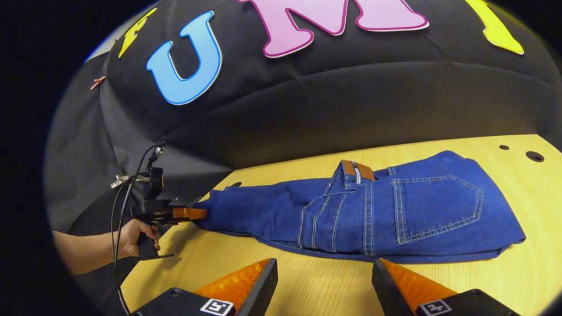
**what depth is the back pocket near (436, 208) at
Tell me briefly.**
Maybe 15.7 cm.

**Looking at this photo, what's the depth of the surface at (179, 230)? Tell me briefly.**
Roughly 45.2 cm from the viewpoint.

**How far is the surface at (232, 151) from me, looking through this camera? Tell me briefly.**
Roughly 58.2 cm from the viewpoint.

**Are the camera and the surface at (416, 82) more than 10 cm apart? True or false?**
True.

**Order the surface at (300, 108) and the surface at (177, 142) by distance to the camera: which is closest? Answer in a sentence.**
The surface at (300, 108) is closer.

